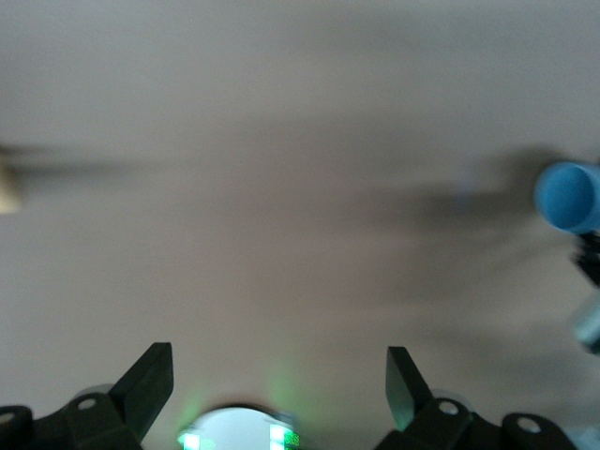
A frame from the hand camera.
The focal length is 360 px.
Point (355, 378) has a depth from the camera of 61.2 centimeters.
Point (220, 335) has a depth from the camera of 52.5 centimeters.
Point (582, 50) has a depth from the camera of 36.9 centimeters.
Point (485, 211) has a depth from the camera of 46.1 centimeters.
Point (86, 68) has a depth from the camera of 33.0 centimeters.
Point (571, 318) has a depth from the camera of 59.1 centimeters.
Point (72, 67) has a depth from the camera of 32.8 centimeters.
